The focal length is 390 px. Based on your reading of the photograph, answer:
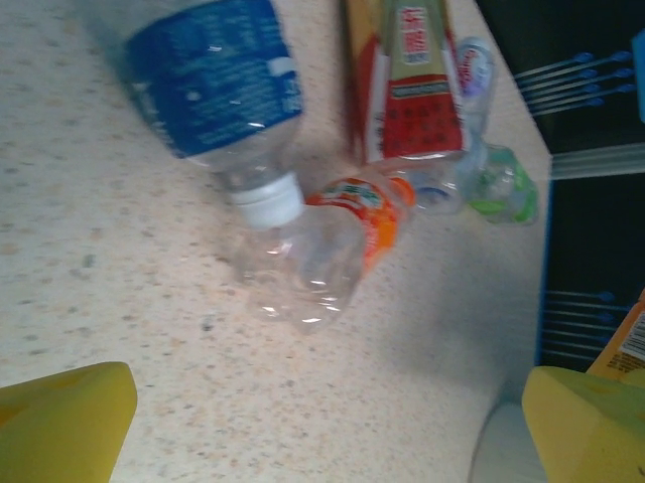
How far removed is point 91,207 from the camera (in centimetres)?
15.8

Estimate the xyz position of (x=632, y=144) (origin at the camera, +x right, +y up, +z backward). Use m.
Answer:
(0.549, 0.171, -0.688)

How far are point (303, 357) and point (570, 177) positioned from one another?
0.743 metres

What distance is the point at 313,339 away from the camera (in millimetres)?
255

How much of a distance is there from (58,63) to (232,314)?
134 millimetres

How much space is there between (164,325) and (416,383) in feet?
0.834

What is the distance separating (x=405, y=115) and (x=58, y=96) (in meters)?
0.176

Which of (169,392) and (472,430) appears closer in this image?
(169,392)

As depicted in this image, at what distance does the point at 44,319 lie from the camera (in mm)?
146

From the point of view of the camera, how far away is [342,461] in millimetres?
277

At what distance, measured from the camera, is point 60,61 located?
0.490 feet

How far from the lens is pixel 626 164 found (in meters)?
0.701

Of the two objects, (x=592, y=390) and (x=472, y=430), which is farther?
(x=472, y=430)

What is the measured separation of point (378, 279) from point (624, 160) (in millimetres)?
659

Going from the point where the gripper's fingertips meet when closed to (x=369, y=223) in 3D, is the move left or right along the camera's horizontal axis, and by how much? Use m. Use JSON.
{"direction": "right", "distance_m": 0.023}

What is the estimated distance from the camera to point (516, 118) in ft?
1.920

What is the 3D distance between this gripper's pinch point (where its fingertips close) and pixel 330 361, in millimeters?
180

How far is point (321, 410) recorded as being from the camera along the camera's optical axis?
26.1cm

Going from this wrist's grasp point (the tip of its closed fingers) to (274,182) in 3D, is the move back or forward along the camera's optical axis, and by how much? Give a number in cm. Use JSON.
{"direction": "forward", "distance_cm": 7.8}

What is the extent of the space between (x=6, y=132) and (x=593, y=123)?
30.93 inches

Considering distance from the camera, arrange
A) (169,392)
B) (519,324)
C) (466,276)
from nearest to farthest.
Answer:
(169,392) < (466,276) < (519,324)

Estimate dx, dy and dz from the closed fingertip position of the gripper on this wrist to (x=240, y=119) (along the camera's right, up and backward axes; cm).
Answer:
(-3.1, 7.9, -5.0)

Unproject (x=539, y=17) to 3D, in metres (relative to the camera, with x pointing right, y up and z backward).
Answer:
(0.268, 0.276, -0.478)

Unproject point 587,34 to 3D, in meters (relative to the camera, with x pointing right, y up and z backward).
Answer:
(0.335, 0.261, -0.491)

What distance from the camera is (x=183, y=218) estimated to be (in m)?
0.188

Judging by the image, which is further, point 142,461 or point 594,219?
point 594,219

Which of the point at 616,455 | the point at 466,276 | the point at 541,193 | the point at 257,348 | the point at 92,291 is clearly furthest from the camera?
the point at 541,193
